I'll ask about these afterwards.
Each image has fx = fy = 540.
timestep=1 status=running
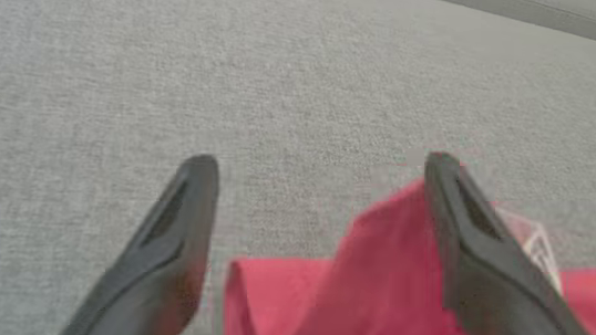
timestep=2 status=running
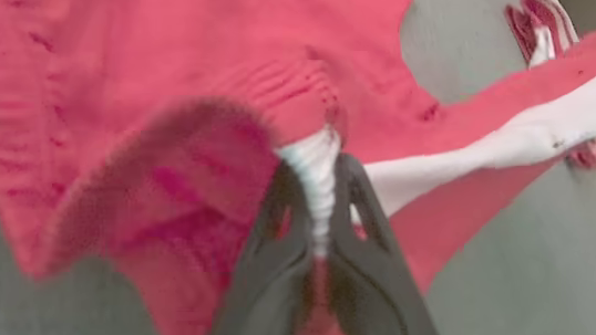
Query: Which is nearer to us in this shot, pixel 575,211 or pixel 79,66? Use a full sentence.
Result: Looking at pixel 575,211 and pixel 79,66, what sits nearer the lens is pixel 79,66.
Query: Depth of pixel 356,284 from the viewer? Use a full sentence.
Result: In this image, the depth of pixel 356,284 is roughly 7.9 cm.
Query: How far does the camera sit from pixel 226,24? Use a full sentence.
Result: The z-distance from the camera to pixel 226,24 is 23.1 cm.
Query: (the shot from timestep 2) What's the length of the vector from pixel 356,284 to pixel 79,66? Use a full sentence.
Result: Taking depth into account, pixel 356,284 and pixel 79,66 are 13.1 cm apart.
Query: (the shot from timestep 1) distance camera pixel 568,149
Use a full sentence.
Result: Pixel 568,149 is at a depth of 25.6 cm.
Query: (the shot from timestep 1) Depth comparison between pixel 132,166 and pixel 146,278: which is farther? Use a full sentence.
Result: Of pixel 132,166 and pixel 146,278, the one with the larger depth is pixel 132,166.
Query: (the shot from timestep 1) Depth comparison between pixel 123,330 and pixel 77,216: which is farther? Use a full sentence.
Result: Between pixel 123,330 and pixel 77,216, the object deeper in the scene is pixel 77,216.
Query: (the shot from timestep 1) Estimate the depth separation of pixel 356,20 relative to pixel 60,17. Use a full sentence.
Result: The depth offset of pixel 356,20 relative to pixel 60,17 is 8.0 cm.
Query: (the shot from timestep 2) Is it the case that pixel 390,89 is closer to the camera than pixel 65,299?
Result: no
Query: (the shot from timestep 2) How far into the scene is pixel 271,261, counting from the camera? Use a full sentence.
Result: Along the camera's viewing axis, pixel 271,261 is 8.1 cm out.
